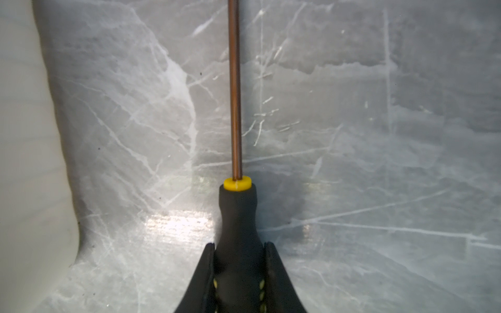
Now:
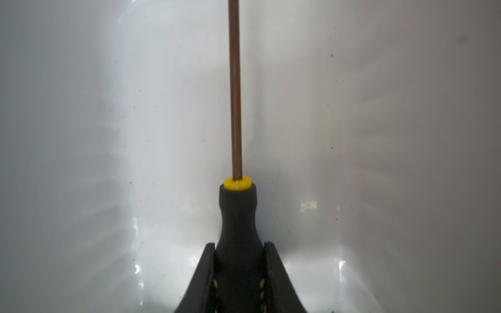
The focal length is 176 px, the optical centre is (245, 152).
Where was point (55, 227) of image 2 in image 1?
out of view
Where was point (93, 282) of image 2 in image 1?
out of view
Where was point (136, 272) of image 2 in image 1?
out of view
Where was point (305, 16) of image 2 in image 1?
out of view
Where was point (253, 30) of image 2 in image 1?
out of view
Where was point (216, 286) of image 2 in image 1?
on the gripper
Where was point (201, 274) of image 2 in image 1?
on the gripper
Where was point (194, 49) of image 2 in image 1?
out of view
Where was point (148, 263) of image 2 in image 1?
out of view
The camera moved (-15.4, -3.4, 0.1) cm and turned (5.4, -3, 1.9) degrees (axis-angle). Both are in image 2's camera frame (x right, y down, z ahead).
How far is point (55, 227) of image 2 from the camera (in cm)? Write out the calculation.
In image 1: out of view, so can't triangulate
Depth by eye ≈ 8.1 cm
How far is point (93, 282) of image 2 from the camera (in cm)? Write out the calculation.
In image 1: out of view, so can't triangulate
Depth by eye ≈ 9.5 cm
